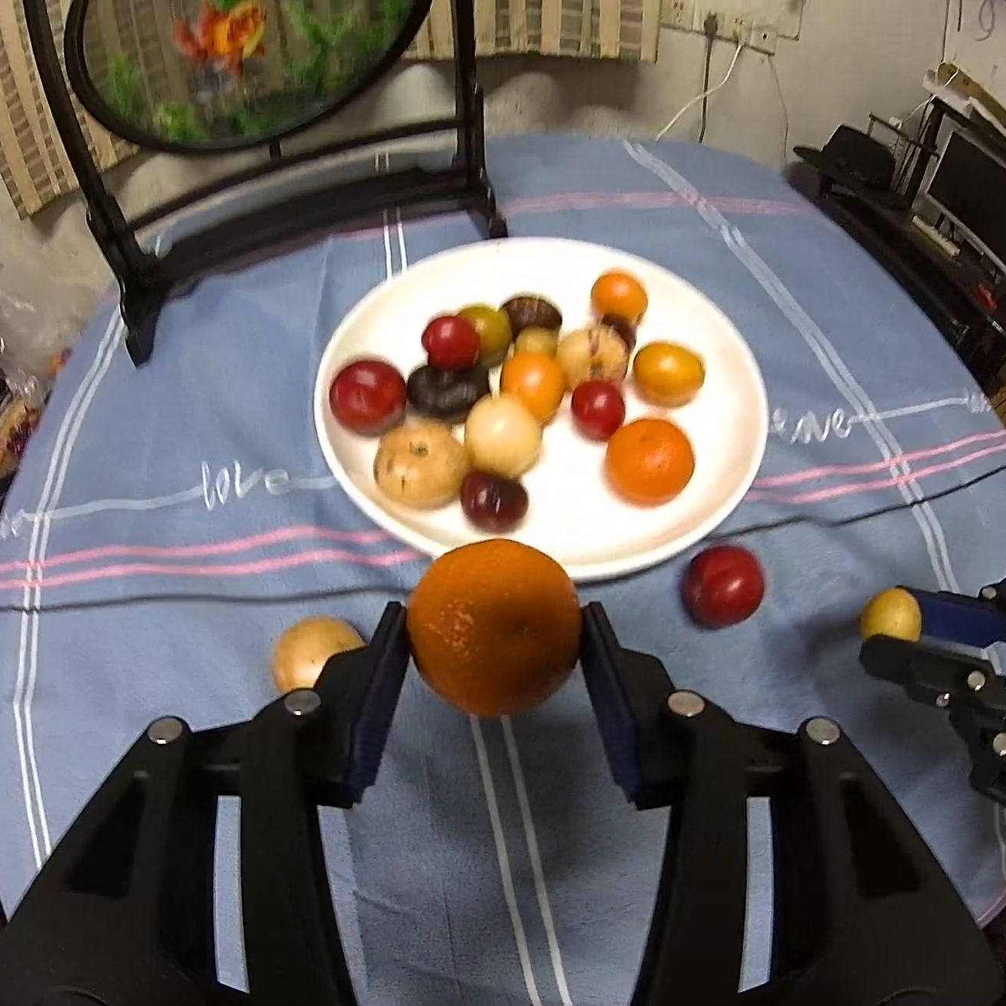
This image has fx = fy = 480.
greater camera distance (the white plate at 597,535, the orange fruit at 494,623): the white plate
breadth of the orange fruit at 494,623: 1.6 inches
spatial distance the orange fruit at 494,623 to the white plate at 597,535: 5.3 inches
